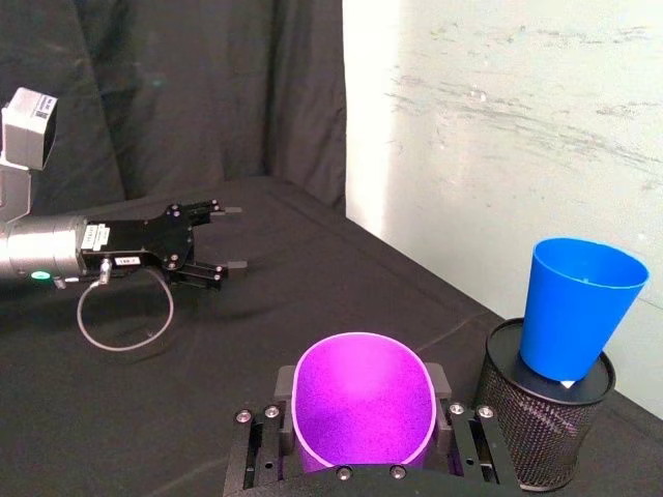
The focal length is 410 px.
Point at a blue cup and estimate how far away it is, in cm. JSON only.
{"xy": [585, 284], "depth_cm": 22.7}
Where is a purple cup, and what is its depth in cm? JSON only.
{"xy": [363, 388], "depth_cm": 17.1}
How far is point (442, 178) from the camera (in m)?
0.881
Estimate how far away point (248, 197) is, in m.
0.798
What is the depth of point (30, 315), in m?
0.474
